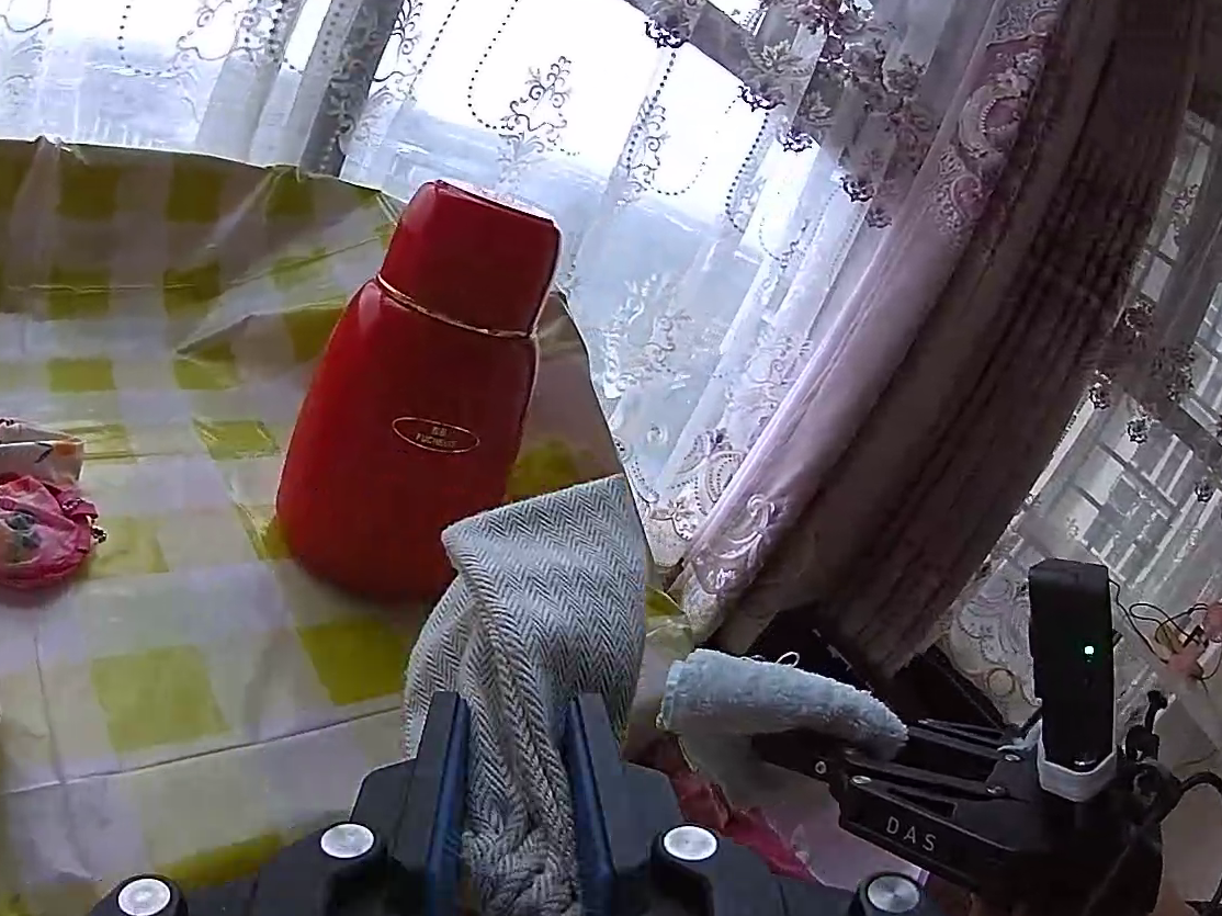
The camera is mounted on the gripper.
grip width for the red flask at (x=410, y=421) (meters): 0.115
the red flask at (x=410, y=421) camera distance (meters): 0.335
